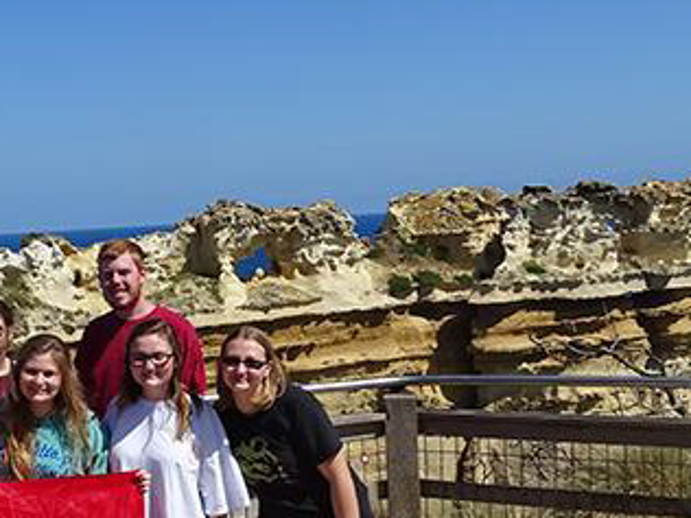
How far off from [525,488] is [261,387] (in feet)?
8.48

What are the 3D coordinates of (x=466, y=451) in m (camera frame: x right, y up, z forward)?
(0.74, -1.22, 7.72)

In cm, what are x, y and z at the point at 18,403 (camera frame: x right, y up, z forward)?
(-124, -55, 440)

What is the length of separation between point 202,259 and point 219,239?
19.0 inches

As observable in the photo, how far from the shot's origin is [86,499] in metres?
4.45

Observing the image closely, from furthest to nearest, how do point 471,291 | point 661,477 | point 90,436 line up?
1. point 471,291
2. point 661,477
3. point 90,436

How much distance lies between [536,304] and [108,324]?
15.5 m

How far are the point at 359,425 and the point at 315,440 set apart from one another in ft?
7.42

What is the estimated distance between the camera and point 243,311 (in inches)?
708

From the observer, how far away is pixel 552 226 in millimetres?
21066

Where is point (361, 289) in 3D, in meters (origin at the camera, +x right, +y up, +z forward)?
(0.23, -0.49, 19.27)

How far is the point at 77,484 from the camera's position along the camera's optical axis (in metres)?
4.42

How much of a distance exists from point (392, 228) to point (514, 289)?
90.3 inches

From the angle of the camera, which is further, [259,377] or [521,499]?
[521,499]

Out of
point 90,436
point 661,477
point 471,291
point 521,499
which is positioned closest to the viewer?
point 90,436

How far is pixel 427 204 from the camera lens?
21199 mm

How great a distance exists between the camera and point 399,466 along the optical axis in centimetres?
684

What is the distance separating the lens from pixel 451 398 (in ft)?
63.6

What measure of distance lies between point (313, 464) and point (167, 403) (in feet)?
2.00

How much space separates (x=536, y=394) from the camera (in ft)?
63.4

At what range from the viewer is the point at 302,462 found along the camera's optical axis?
4.62m

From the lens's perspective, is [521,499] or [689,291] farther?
[689,291]

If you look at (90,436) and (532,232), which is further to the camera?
(532,232)
